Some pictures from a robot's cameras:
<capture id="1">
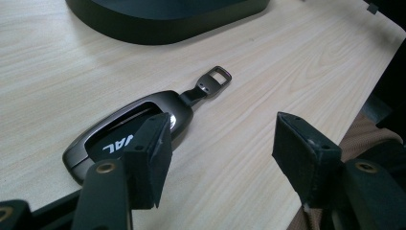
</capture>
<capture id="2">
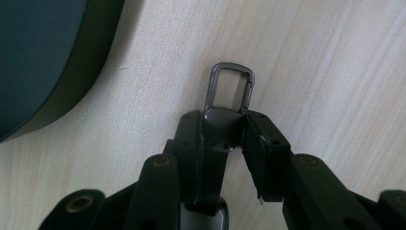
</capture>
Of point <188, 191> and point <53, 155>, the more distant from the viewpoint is point <53, 155>.
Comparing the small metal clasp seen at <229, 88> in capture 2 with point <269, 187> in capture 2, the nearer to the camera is point <269, 187> in capture 2.
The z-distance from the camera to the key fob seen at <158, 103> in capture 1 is 152 mm.
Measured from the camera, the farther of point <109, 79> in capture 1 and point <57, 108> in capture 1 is point <109, 79> in capture 1.
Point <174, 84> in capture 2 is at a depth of 104 mm.
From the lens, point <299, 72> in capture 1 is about 251 mm away.
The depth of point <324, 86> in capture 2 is 107 mm.
